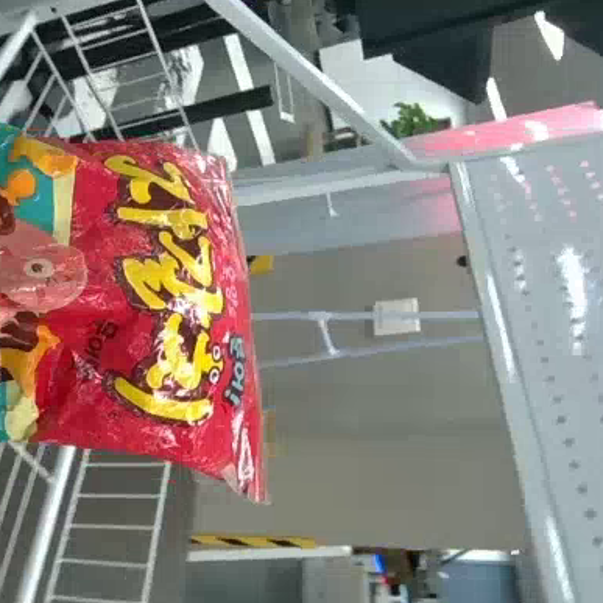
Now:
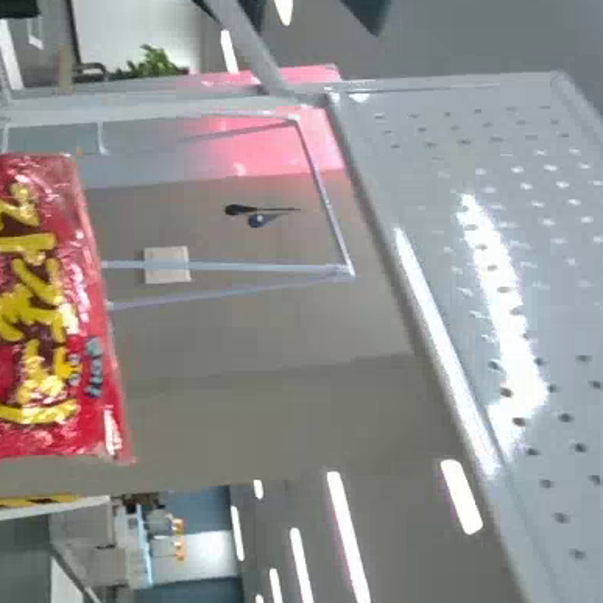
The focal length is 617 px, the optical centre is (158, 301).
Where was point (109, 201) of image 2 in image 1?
[342, 260]
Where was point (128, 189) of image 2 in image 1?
[360, 248]
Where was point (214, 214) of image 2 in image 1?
[445, 266]
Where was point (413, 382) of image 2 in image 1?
out of view
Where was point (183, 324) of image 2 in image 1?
[412, 374]
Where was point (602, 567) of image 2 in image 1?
[599, 499]
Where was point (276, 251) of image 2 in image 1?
hidden
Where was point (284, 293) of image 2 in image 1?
hidden
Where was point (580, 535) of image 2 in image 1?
[586, 477]
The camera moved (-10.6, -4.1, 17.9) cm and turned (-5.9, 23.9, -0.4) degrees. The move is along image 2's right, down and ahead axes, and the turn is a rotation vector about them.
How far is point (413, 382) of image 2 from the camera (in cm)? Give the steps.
Match in image 1: out of view, so can't triangulate
Estimated depth ≈ 157.8 cm
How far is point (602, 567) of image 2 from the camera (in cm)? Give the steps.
Match in image 1: (599, 499)
Lens distortion: too large to triangulate
Estimated depth ≈ 27.0 cm
